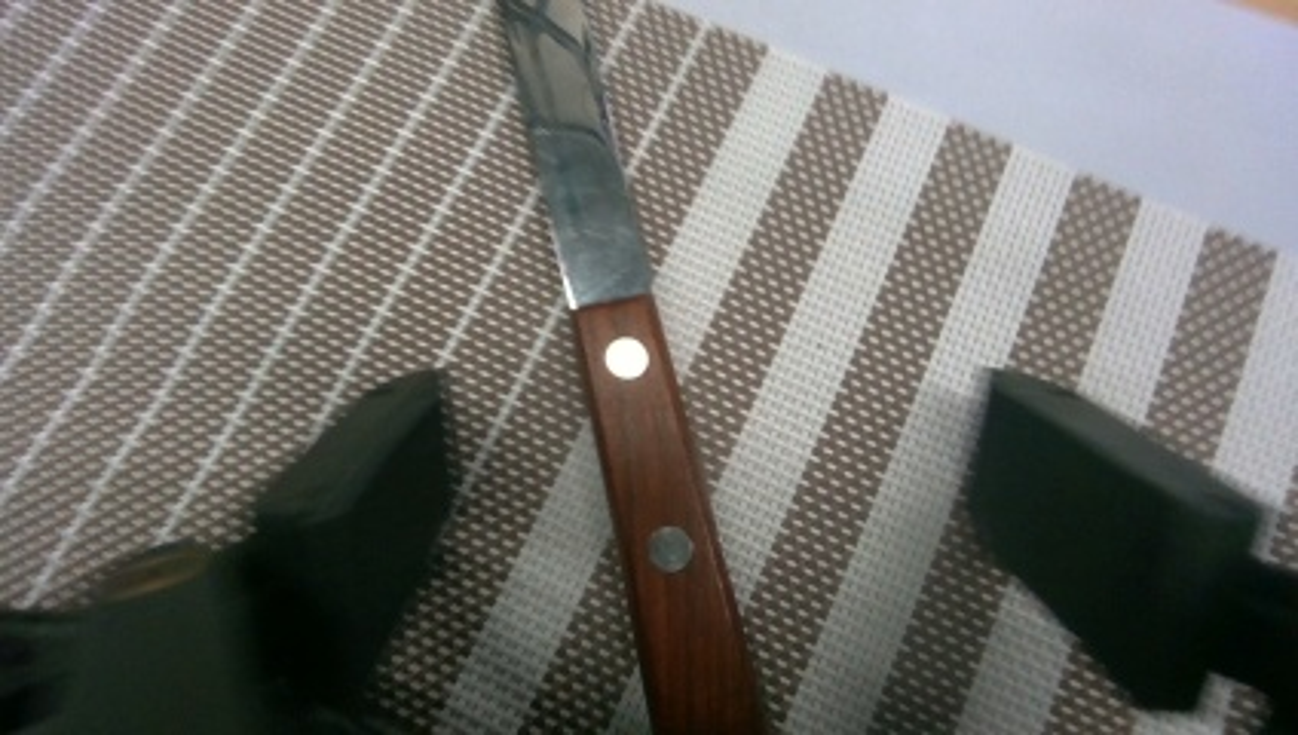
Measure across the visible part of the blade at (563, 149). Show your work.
Actual size: about 1.2 cm
Endpoints: (537, 156), (611, 138)
Size in the image = sqrt((611 - 537)^2 + (156 - 138)^2) = 76 px
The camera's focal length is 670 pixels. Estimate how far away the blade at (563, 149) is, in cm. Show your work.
Distance = focal length * actual size / size in the image = 670 * 1.2 / 76 = 10.6 cm
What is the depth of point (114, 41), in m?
0.118
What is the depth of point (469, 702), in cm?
9.5
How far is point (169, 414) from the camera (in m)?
0.104
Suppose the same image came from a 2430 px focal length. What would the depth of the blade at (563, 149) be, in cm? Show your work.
Distance = focal length * actual size / size in the image = 2430 * 1.2 / 76 = 38.4 cm
